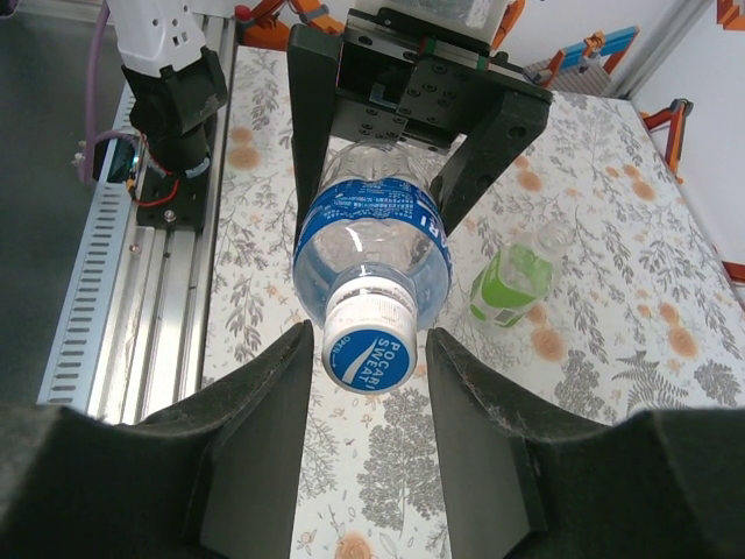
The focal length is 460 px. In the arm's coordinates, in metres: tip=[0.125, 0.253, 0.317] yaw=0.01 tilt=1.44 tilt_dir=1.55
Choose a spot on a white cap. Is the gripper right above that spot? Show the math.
White cap: pixel (368, 352)
Spot straight below the gripper: (369, 336)
Error right in the picture ≈ -0.002 m
Error up in the picture ≈ -0.008 m
Picture right, in the arm's axes = (cos(yaw), sin(yaw)) = (cos(0.01), sin(0.01)) = (1.000, 0.010)
Picture up, in the arm's axes = (-sin(yaw), cos(yaw)) = (-0.010, 1.000)
Move = error right × picture right + error up × picture up = -0.002 × (1.000, 0.010) + (-0.008) × (-0.010, 1.000) = (-0.002, -0.008) m
Target = tip + move = (0.125, 0.253) + (-0.002, -0.008) = (0.123, 0.245) m
Distance to move = √((-0.002)² + (-0.008)²) = 0.008 m
Lined up (within 0.02 m)? 0.008 < 0.02, so yes
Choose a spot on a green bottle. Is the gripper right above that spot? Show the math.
Green bottle: pixel (524, 273)
Spot straight below the gripper: (369, 336)
Error right in the picture ≈ 0.192 m
Error up in the picture ≈ 0.174 m
Picture right, in the arm's axes = (cos(yaw), sin(yaw)) = (cos(0.01), sin(0.01)) = (1.000, 0.010)
Picture up, in the arm's axes = (-sin(yaw), cos(yaw)) = (-0.010, 1.000)
Move = error right × picture right + error up × picture up = 0.192 × (1.000, 0.010) + 0.174 × (-0.010, 1.000) = (0.190, 0.176) m
Target = tip + move = (0.125, 0.253) + (0.190, 0.176) = (0.315, 0.429) m
Distance to move = √(0.190² + 0.176²) = 0.259 m
Lined up (within 0.02 m)? 0.259 ≥ 0.02, so no
